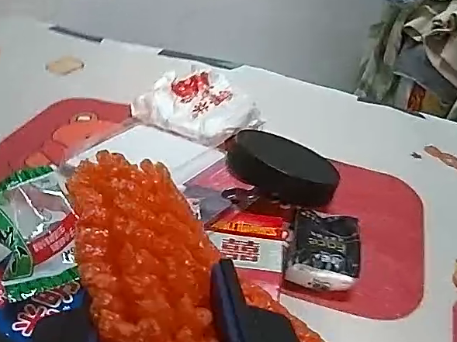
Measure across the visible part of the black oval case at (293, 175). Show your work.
Physical size ≈ 9.4 cm
Endpoints: (224, 147), (335, 192)
Size in pixels = sqrt((335 - 224)^2 + (192 - 147)^2) = 120 px
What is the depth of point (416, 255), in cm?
32.3
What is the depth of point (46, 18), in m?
1.29
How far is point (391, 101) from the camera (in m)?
1.03
